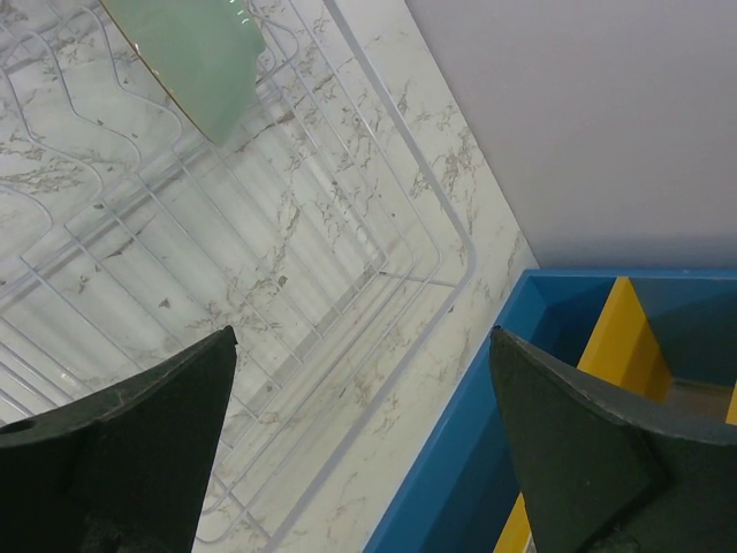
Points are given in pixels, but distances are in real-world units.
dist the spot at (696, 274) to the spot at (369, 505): 42.4 centimetres
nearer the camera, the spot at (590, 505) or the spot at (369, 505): the spot at (590, 505)
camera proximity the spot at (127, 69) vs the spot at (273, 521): the spot at (127, 69)
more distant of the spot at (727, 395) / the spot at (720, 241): the spot at (727, 395)
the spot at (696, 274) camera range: 47.2 centimetres
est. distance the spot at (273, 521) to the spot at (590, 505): 39.4 centimetres
